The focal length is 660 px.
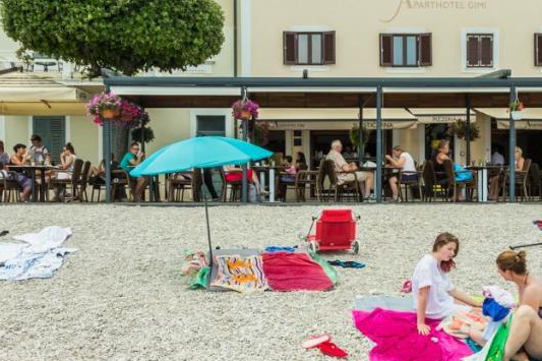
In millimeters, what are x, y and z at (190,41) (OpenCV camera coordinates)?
(-2150, -3787, 18417)

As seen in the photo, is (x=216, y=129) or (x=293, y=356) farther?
(x=216, y=129)

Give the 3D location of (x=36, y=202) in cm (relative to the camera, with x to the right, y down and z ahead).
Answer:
(-450, 44, 1309)

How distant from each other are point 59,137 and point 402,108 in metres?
11.5

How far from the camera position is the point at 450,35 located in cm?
2146

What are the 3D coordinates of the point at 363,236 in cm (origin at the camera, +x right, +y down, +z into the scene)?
(139, 84, 979)

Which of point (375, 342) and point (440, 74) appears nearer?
point (375, 342)

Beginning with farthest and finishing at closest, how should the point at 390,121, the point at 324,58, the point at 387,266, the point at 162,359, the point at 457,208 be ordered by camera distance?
the point at 324,58 > the point at 390,121 > the point at 457,208 > the point at 387,266 > the point at 162,359

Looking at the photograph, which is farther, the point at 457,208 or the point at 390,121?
the point at 390,121

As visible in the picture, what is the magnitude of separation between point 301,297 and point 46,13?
13.5 meters

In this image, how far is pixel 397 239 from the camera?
9565 millimetres

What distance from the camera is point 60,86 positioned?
46.2 ft

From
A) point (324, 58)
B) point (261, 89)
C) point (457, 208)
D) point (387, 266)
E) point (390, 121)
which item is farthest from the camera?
point (324, 58)

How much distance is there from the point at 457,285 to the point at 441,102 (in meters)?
9.29

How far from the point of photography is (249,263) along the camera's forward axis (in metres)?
7.37

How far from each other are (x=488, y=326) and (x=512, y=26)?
62.0 feet

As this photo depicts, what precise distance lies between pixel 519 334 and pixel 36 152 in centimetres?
1297

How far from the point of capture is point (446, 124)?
2012cm

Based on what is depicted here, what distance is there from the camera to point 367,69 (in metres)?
21.5

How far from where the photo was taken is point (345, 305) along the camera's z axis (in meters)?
6.39

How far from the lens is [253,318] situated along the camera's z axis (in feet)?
19.5

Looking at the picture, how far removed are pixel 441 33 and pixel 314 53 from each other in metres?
4.21

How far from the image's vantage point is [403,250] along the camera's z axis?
8929 mm
